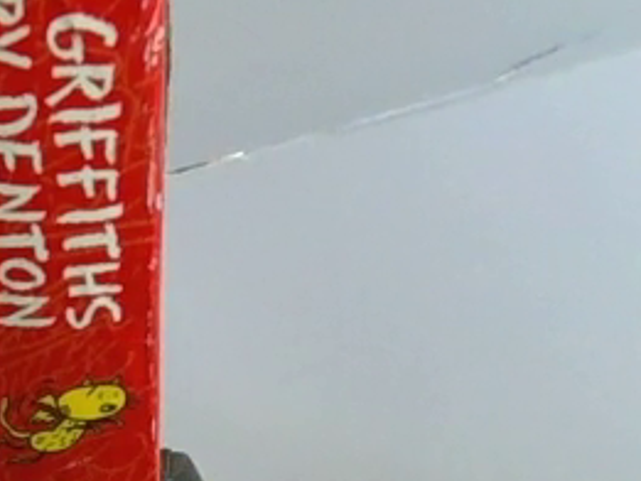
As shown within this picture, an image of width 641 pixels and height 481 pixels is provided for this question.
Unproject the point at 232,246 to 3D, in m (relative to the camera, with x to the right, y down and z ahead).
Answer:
(-0.064, 0.005, 0.752)

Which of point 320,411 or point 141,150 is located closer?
point 141,150

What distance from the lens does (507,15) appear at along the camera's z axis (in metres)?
0.678

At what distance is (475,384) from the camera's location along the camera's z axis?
70.2 centimetres

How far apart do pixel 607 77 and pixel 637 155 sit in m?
0.057

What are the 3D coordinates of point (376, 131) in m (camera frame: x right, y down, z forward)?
(0.035, -0.074, 0.756)

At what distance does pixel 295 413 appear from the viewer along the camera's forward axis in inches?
28.10

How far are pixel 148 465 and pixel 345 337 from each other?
63.7cm

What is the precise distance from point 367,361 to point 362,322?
27 millimetres

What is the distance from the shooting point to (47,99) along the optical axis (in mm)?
67

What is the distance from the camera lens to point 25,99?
0.217ft

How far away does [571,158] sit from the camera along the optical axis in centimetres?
72.9

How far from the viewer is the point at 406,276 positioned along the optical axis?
72.7 centimetres

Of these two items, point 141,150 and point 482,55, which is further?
point 482,55

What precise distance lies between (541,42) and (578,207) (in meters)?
0.107

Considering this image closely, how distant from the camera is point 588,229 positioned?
716 mm

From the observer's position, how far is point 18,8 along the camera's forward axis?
0.206ft

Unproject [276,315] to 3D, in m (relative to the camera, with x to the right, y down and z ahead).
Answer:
(-0.032, 0.052, 0.734)

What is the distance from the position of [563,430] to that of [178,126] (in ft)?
1.026
